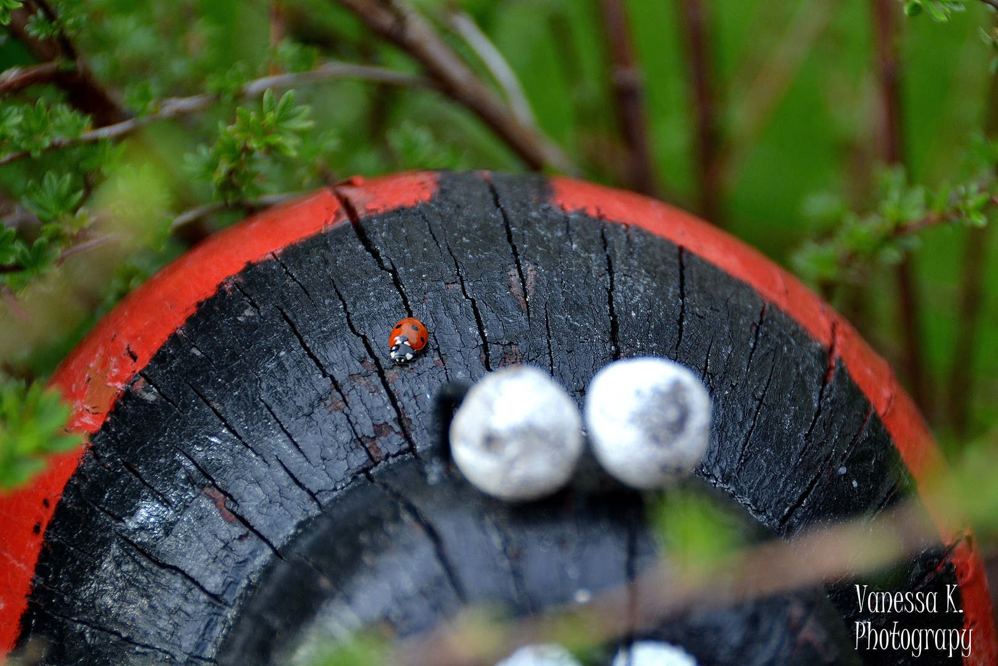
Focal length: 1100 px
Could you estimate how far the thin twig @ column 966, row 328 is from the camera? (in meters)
0.277
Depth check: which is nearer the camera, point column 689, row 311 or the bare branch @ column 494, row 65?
point column 689, row 311
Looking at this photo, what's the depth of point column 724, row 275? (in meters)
0.171
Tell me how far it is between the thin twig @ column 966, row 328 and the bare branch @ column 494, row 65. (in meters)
0.137
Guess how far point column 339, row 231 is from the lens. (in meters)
0.168
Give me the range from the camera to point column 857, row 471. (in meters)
0.157
